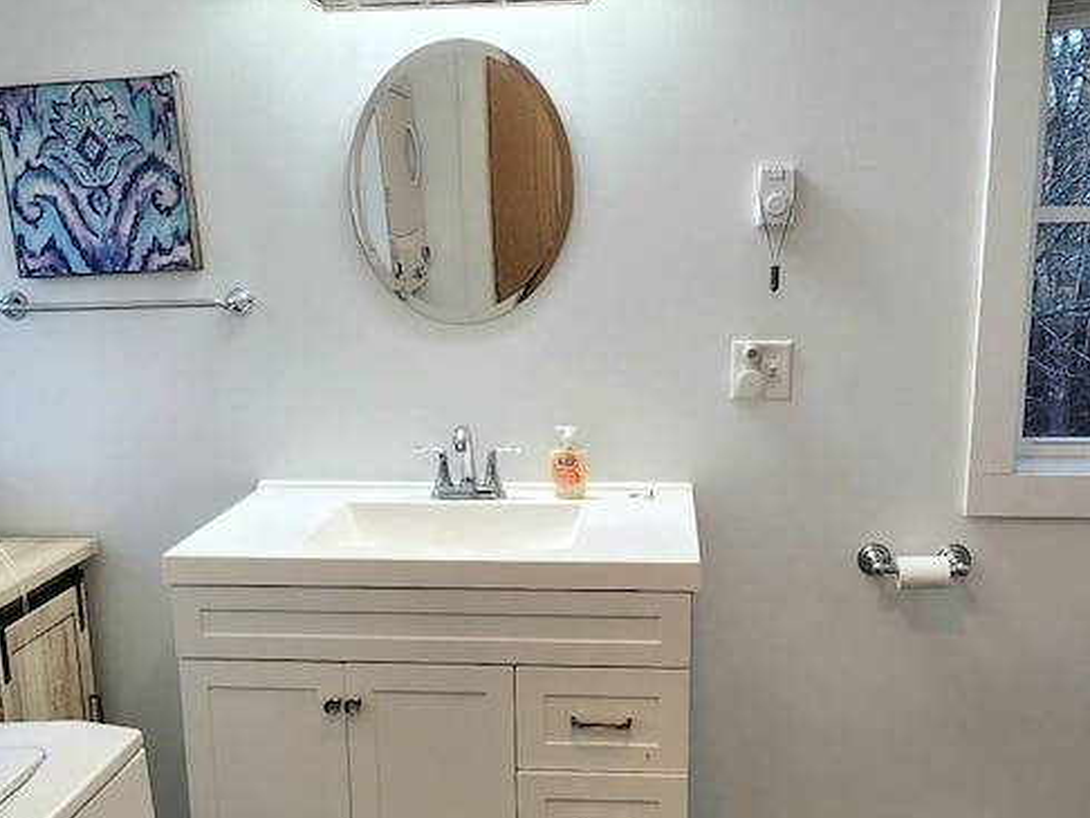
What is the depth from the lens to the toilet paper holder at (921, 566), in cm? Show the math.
Edges: (857, 566), (971, 567)
Real span across the line of sight ≈ 24.2 cm
Span in the image = √((971 − 857)² + (567 − 566)²) = 114 px
Focal length ≈ 1200 px
Depth = focal length × real span / span in the image = 1200 × 24.2 / 114 = 254.7 cm
